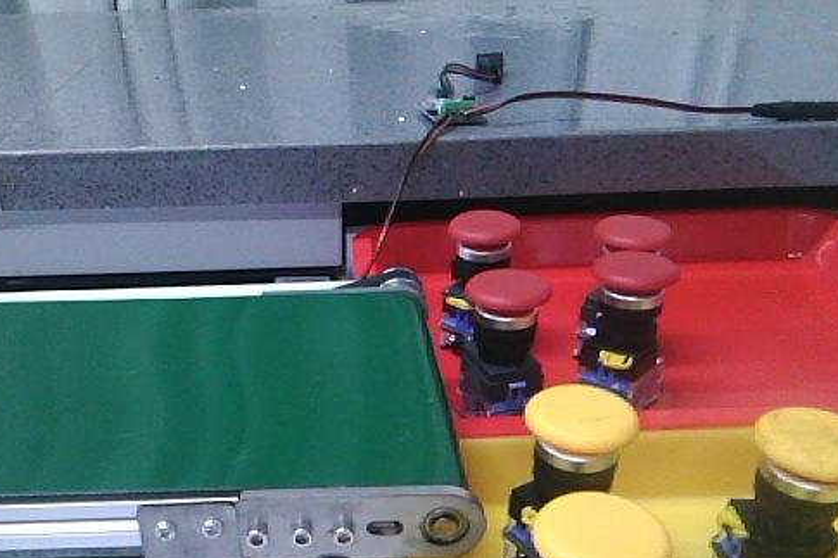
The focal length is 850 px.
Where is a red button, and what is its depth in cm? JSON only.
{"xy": [507, 292], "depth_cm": 38.4}
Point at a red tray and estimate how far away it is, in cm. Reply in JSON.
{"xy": [761, 315], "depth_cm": 51.2}
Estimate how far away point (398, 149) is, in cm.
53.4
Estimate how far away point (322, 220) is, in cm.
57.5
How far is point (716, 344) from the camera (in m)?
0.487
